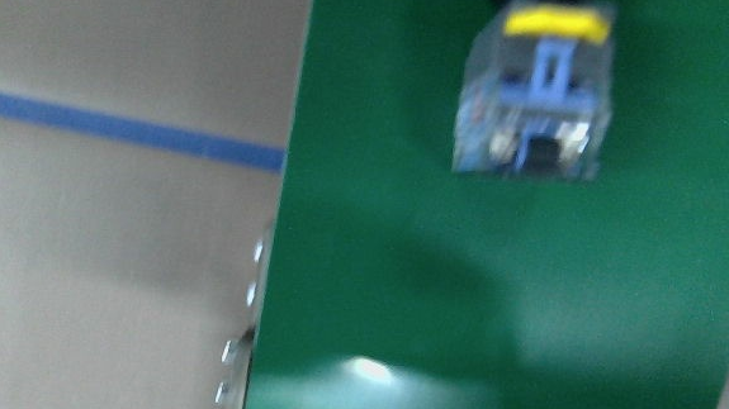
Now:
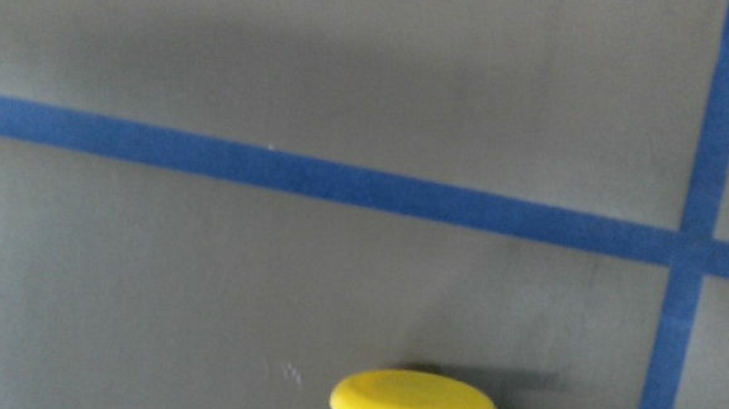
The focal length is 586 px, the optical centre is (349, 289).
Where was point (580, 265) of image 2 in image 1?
out of view
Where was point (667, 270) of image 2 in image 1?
out of view
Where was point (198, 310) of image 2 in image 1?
out of view
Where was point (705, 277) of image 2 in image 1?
out of view
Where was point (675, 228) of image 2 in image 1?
out of view
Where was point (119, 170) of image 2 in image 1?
out of view
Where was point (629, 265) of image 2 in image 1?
out of view
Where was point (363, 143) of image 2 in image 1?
out of view
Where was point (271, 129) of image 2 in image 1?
out of view
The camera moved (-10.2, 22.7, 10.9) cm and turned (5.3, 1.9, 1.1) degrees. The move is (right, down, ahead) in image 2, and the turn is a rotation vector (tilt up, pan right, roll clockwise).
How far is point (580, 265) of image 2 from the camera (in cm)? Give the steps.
In image 1: out of view, so can't triangulate
Depth ~ 16.1 cm
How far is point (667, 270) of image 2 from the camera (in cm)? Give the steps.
In image 1: out of view, so can't triangulate
Depth ~ 16.2 cm
